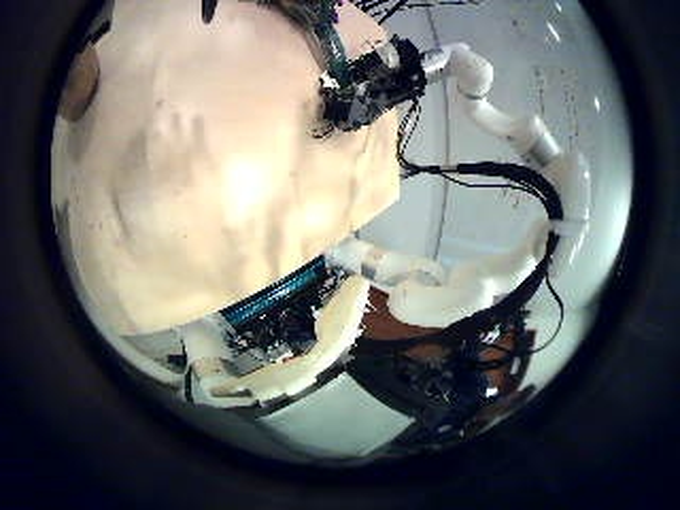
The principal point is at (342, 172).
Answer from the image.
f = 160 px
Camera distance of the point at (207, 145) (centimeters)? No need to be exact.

19 centimeters

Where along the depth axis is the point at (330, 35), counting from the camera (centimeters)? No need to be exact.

27 centimeters

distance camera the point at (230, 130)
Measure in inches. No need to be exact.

9 inches

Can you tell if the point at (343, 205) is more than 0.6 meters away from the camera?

no

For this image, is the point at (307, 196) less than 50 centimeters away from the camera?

yes

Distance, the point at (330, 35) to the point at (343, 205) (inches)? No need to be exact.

16 inches

